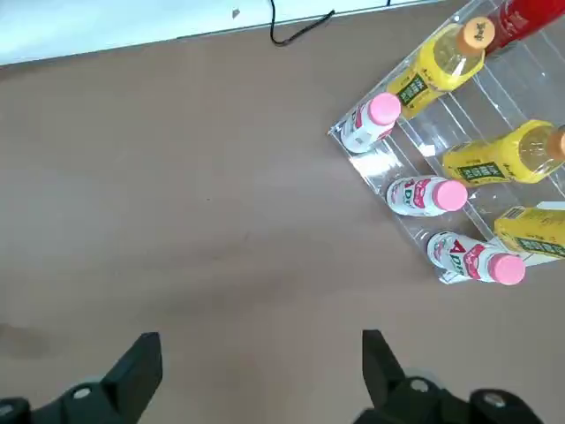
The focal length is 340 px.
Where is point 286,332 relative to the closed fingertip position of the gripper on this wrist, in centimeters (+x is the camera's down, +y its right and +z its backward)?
(17.0, 1.4, -48.9)

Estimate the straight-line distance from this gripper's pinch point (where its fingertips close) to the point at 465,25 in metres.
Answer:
0.346

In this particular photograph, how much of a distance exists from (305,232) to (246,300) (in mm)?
169

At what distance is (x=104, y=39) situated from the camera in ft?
2.043

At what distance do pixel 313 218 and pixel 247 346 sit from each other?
0.899 ft

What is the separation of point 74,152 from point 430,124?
0.649 m

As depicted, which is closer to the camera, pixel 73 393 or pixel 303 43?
pixel 73 393

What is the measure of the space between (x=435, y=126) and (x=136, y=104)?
0.538 metres

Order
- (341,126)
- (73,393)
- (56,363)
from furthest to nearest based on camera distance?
(56,363)
(341,126)
(73,393)

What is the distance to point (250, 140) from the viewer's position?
632mm

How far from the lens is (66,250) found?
25.75 inches

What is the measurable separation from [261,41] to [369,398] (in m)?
0.698

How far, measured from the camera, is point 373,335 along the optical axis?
12.6 centimetres

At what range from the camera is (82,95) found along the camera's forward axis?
64.1 centimetres

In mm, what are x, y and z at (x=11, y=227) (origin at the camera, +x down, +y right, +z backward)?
(27, -526, -656)

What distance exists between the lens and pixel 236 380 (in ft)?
2.139

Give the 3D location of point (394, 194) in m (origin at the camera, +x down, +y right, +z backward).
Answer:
(-0.032, 0.186, -0.575)

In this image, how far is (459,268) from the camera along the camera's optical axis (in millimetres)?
508

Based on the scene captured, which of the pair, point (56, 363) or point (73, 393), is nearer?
point (73, 393)

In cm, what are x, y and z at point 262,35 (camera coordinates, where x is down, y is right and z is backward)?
(-32.5, -3.9, -62.2)

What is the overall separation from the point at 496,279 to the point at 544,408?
396 mm

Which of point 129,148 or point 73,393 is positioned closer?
point 73,393

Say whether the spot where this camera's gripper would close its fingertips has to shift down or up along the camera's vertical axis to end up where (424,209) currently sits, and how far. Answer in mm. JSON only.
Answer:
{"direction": "up", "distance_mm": 60}

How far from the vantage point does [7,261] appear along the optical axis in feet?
2.164

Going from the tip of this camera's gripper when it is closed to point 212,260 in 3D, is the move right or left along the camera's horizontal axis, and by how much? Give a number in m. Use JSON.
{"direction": "left", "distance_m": 0.126}

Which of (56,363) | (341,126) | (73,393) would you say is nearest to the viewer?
(73,393)

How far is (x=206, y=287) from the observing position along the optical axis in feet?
2.121
